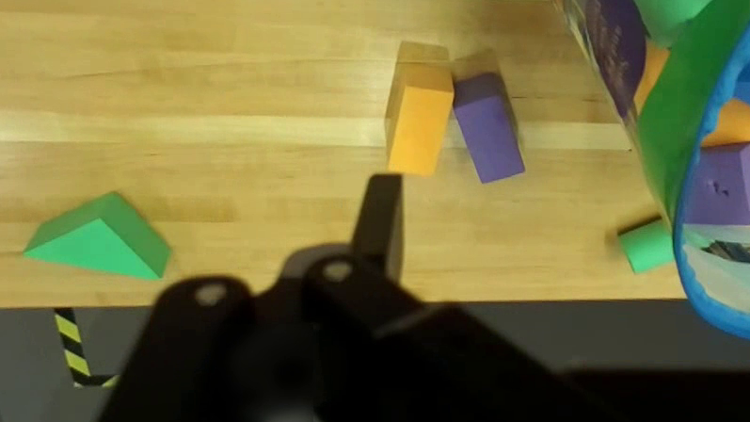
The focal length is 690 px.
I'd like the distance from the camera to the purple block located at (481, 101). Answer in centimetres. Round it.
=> About 52 cm.
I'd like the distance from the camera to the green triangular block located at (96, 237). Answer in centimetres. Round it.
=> About 53 cm.
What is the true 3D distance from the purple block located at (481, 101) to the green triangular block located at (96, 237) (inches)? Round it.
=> Around 12 in, point to point.
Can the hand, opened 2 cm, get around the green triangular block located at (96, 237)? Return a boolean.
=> false
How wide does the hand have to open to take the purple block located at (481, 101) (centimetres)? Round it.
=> Looks like 4 cm.
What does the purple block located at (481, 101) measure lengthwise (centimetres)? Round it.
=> 8 cm.
